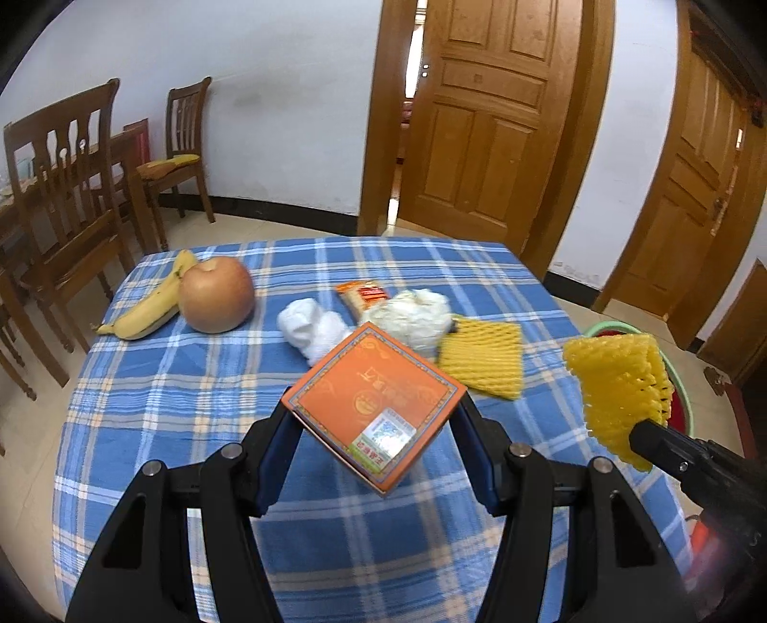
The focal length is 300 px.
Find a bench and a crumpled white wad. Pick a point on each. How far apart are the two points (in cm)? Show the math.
Bench: pixel (192, 384), depth: about 19.9 cm
Crumpled white wad: pixel (412, 312), depth: about 17.4 cm
Difference in the image plane: about 18.0 cm
Depth difference = 19.9 - 17.4 = 2.5 cm
Distance = sqrt(difference in the image plane^2 + depth difference^2) = sqrt(18.0^2 + 2.5^2) = 18.2 cm
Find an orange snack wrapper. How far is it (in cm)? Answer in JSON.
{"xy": [365, 295], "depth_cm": 27.4}
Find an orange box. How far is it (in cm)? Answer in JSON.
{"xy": [374, 403], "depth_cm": 8.6}
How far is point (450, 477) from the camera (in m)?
0.17
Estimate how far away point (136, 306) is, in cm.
21.0
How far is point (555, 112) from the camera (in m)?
0.95
